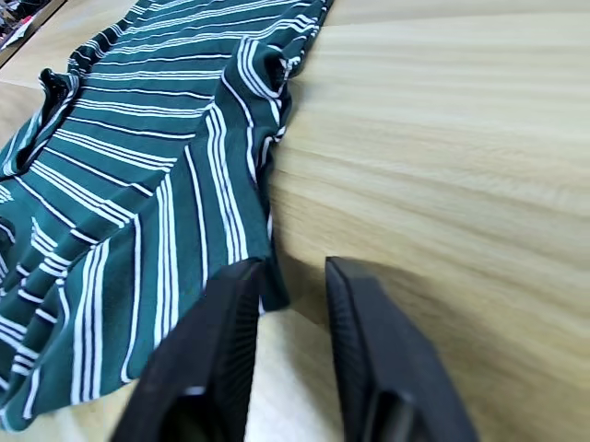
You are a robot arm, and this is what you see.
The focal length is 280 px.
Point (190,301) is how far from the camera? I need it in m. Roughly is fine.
0.12 m
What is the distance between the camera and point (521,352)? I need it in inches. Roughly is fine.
3 in
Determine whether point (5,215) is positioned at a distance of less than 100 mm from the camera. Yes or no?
no
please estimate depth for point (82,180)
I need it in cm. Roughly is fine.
21 cm
